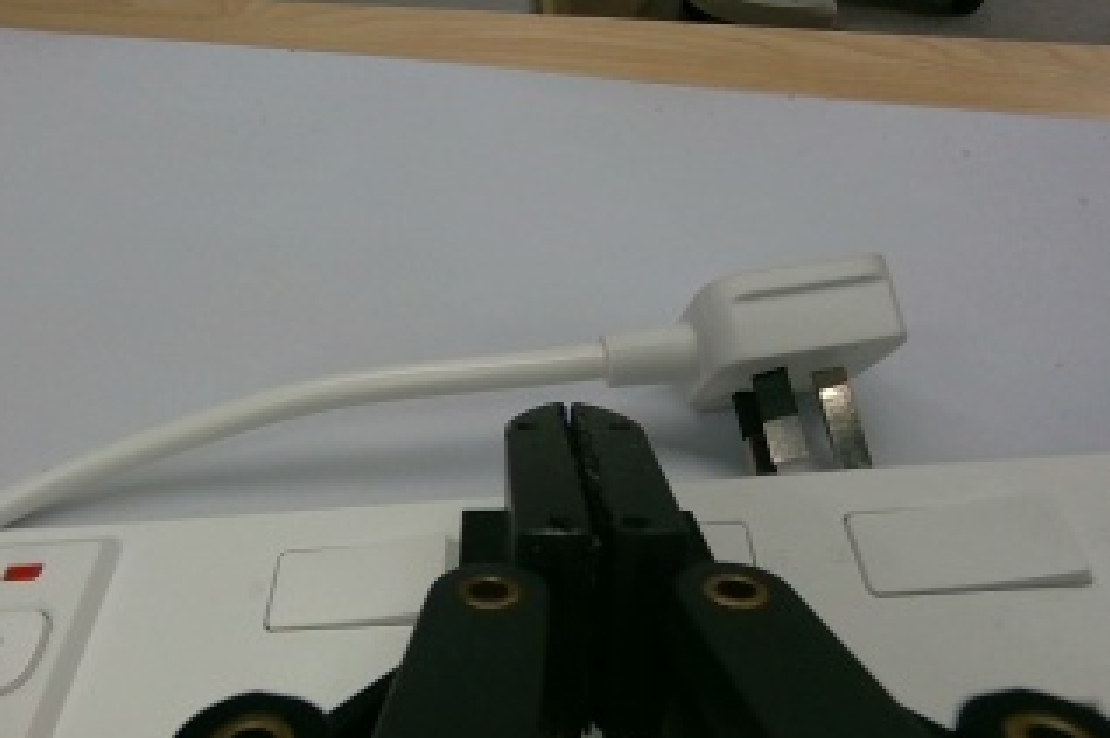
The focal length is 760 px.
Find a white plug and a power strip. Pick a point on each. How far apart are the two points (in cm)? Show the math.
White plug: at (807, 320), depth ≈ 13.2 cm
Power strip: at (1041, 575), depth ≈ 10.3 cm
Difference across the image ≈ 4.4 cm
Depth difference = 13.2 - 10.3 = 2.9 cm
Total distance = sqrt(difference across the image^2 + depth difference^2) = sqrt(4.4^2 + 2.9^2) = 5.3 cm
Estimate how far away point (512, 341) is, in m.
0.185
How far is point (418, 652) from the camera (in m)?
0.063
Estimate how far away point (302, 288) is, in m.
0.210
